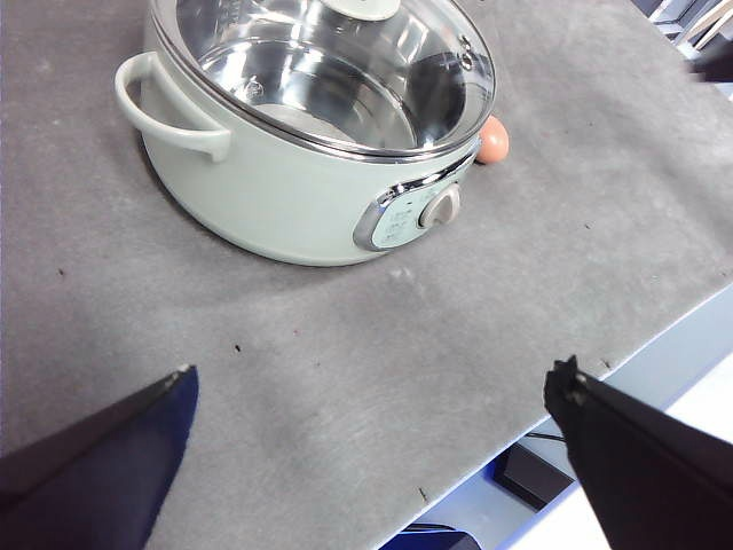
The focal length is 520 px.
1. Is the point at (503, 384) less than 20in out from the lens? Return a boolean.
true
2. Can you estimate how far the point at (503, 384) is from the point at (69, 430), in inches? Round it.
14in
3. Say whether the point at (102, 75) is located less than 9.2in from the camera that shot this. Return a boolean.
false
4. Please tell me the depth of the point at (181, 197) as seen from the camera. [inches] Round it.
14in
